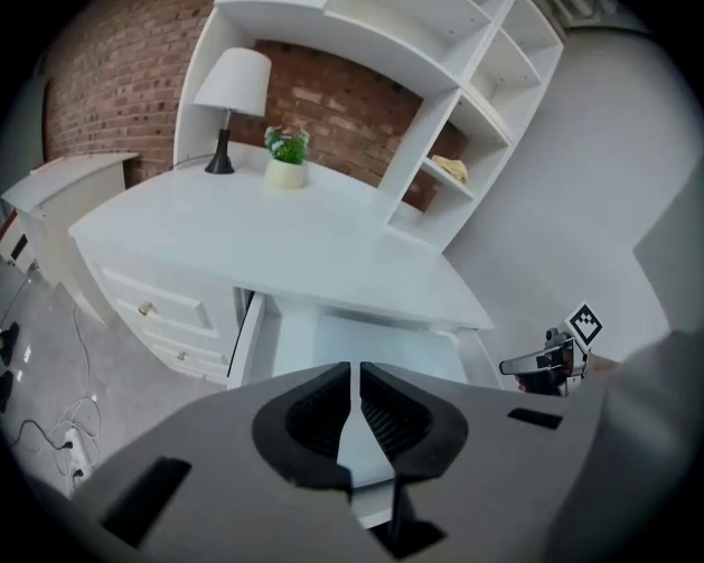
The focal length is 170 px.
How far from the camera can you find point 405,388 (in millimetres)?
69

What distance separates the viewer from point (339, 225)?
0.424 metres

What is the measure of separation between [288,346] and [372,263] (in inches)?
9.14

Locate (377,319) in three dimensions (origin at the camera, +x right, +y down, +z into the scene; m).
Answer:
(0.050, 0.075, 0.324)

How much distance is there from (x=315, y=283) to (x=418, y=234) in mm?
536

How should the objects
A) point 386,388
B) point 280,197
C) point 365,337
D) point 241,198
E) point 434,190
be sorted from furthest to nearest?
point 434,190 → point 280,197 → point 241,198 → point 365,337 → point 386,388

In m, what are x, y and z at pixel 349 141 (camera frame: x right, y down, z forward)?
(-0.011, -0.580, 0.582)

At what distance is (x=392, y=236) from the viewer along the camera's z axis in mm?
524

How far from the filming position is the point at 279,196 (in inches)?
16.28

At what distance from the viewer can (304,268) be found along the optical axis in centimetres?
26.1

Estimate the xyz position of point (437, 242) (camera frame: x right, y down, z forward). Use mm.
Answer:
(351, -162, 644)

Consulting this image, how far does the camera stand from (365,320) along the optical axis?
318mm

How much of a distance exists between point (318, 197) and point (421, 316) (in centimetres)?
47.0

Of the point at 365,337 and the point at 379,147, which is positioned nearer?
the point at 365,337

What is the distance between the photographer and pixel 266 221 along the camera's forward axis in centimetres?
31.1

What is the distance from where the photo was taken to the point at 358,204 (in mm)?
632

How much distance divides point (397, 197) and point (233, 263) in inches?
18.88

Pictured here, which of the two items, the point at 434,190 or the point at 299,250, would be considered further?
the point at 434,190

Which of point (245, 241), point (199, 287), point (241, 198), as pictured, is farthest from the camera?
point (241, 198)

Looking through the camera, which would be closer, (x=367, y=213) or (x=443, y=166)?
(x=443, y=166)

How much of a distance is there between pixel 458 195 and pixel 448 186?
0.084m

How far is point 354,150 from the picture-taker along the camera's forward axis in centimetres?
61.0

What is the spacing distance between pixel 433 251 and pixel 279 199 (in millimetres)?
565
